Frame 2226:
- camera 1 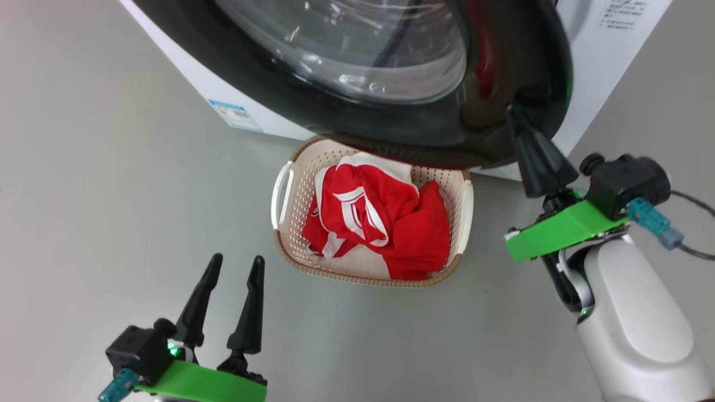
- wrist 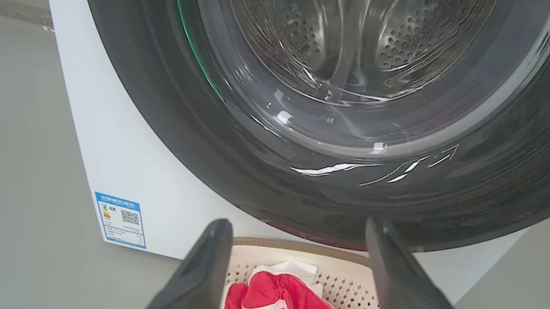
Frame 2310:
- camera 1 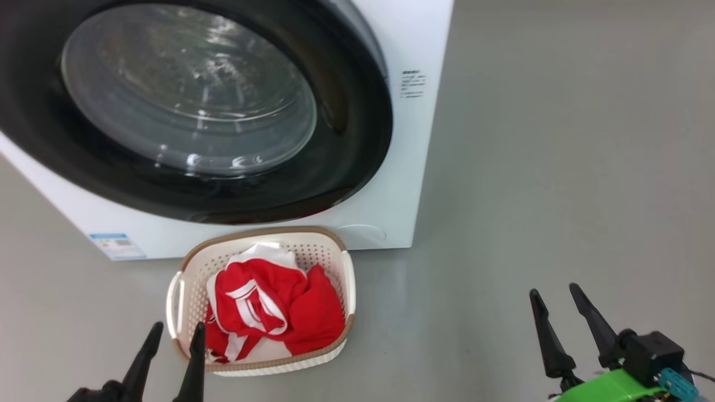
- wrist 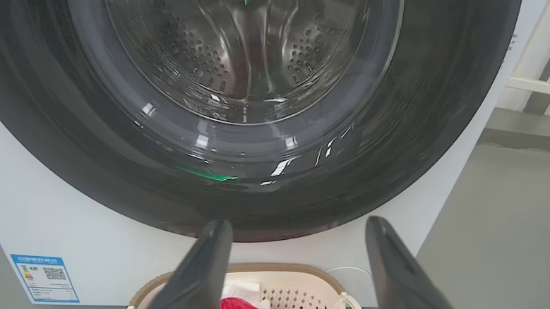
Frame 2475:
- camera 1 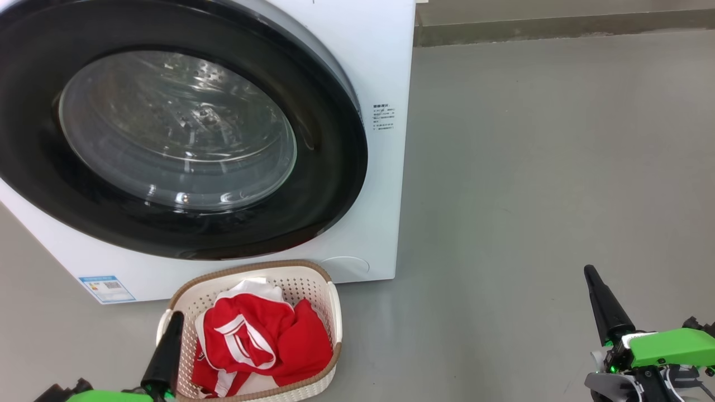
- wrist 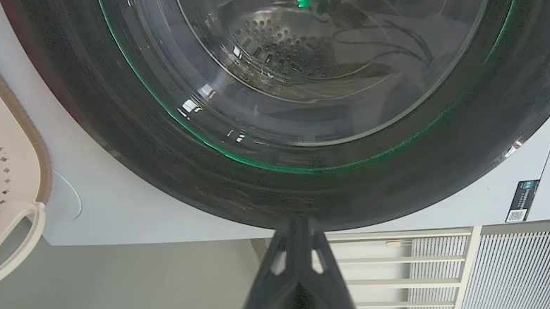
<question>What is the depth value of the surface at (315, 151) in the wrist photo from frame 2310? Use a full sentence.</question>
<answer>The photo places the surface at (315, 151) in the wrist photo from frame 2310 at a depth of 407 mm.</answer>
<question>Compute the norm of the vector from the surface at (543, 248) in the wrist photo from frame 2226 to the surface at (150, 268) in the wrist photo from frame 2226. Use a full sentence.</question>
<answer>The distance from the surface at (543, 248) in the wrist photo from frame 2226 to the surface at (150, 268) in the wrist photo from frame 2226 is 915 mm.</answer>
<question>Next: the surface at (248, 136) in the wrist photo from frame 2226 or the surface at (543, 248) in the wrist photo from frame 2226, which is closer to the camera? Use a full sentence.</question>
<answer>Between the surface at (248, 136) in the wrist photo from frame 2226 and the surface at (543, 248) in the wrist photo from frame 2226, the one more in the foreground is the surface at (248, 136) in the wrist photo from frame 2226.</answer>
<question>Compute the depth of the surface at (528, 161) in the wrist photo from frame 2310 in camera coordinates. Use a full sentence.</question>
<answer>From where the picture was taken, the surface at (528, 161) in the wrist photo from frame 2310 is about 1235 mm away.</answer>
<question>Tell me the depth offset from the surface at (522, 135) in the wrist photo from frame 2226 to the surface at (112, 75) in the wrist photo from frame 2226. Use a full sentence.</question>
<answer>Taking the surface at (522, 135) in the wrist photo from frame 2226 as the reference, the surface at (112, 75) in the wrist photo from frame 2226 is farther away by 90 mm.</answer>
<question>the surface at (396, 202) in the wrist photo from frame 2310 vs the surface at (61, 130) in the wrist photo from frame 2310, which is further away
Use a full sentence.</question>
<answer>Of the two, the surface at (396, 202) in the wrist photo from frame 2310 and the surface at (61, 130) in the wrist photo from frame 2310, the farther is the surface at (396, 202) in the wrist photo from frame 2310.</answer>
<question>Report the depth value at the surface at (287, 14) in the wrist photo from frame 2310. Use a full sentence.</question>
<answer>The surface at (287, 14) in the wrist photo from frame 2310 has a depth from the camera of 387 mm.</answer>
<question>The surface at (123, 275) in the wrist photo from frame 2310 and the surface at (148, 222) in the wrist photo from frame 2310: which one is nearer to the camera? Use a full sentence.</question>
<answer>Of the surface at (123, 275) in the wrist photo from frame 2310 and the surface at (148, 222) in the wrist photo from frame 2310, the lower depth value goes to the surface at (148, 222) in the wrist photo from frame 2310.</answer>
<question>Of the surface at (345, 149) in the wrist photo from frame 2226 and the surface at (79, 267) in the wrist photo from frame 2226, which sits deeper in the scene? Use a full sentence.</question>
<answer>Seen from the camera, of the surface at (345, 149) in the wrist photo from frame 2226 and the surface at (79, 267) in the wrist photo from frame 2226 the further one is the surface at (79, 267) in the wrist photo from frame 2226.</answer>
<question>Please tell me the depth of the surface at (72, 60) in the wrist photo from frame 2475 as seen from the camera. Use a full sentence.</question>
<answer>The estimated depth of the surface at (72, 60) in the wrist photo from frame 2475 from the camera is 320 mm.</answer>
